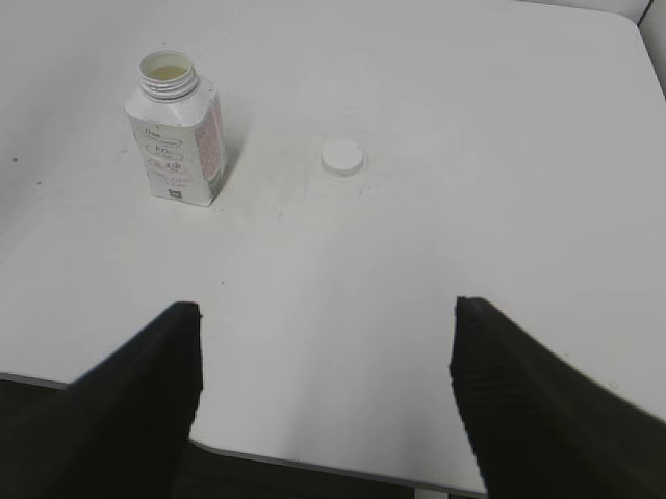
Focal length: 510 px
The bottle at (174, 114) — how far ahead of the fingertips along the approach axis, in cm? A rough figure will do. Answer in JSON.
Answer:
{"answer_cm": 26}
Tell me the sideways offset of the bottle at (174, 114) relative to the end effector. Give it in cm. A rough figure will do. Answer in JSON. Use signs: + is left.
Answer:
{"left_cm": 10}
